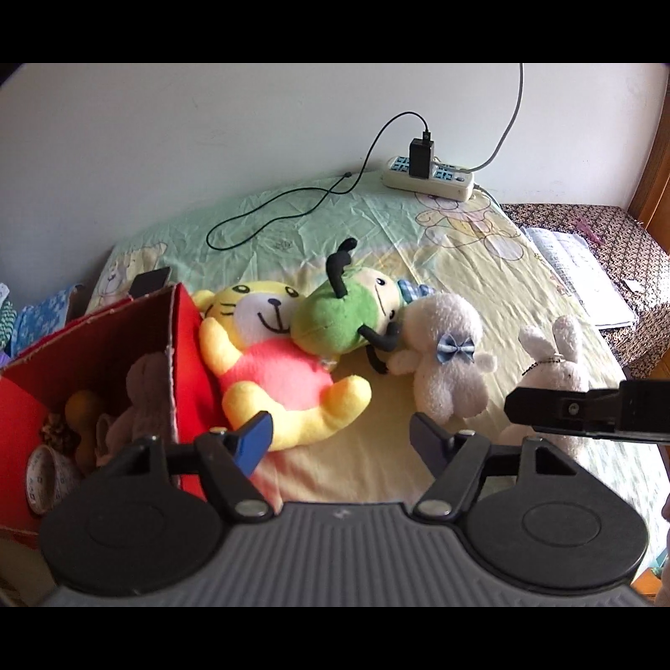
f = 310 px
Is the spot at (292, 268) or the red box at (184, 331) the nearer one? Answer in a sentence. That's the red box at (184, 331).
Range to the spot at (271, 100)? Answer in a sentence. It's roughly 0.405 m from the lens.
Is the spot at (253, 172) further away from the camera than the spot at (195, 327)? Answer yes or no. Yes.
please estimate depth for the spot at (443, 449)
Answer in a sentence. Its depth is about 0.100 m.
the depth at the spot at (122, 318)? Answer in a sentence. It's 0.220 m away.
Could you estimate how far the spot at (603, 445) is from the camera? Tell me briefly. Close to 0.234 m.
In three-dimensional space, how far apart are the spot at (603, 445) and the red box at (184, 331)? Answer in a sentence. It's about 0.412 m.
